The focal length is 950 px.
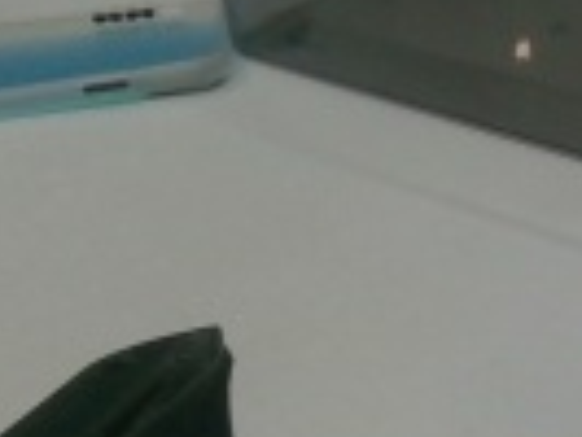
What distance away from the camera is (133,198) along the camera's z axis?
1.057ft

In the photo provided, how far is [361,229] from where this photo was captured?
288 mm

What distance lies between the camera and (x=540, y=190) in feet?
0.946

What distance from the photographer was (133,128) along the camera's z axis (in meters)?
0.362

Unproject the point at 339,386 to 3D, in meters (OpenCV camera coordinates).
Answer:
(0.012, 0.041, 0.233)

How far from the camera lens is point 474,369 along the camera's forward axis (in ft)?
0.751

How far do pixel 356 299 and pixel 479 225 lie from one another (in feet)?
0.153

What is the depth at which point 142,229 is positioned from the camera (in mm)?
307

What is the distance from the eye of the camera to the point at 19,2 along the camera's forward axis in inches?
19.16

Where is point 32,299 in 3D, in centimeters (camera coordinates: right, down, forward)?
(-6.8, 2.3, 28.6)

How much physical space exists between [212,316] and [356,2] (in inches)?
5.12

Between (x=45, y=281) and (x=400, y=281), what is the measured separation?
0.100 meters

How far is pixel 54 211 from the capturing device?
323 mm

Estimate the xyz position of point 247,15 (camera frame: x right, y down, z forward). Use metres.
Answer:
(-0.013, -0.075, 0.383)

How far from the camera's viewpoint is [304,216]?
0.975 feet
